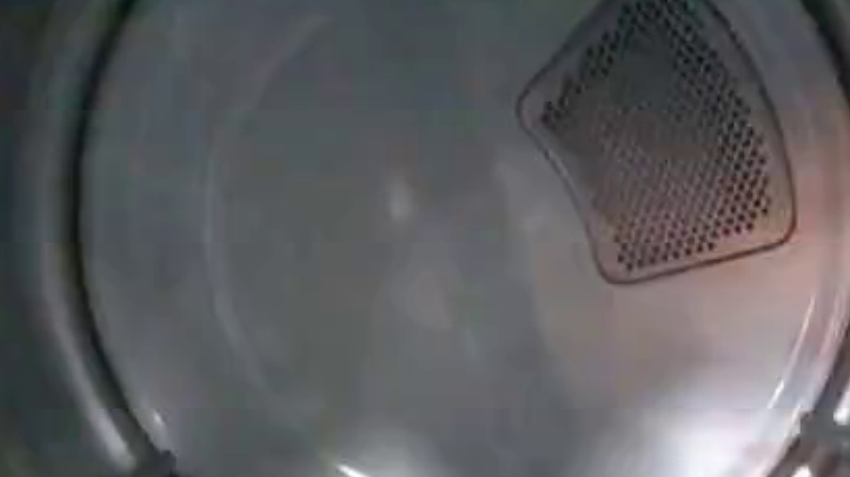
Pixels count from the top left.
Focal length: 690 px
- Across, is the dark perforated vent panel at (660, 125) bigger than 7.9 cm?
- Yes
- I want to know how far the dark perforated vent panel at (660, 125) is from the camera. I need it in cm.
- About 53.1 cm
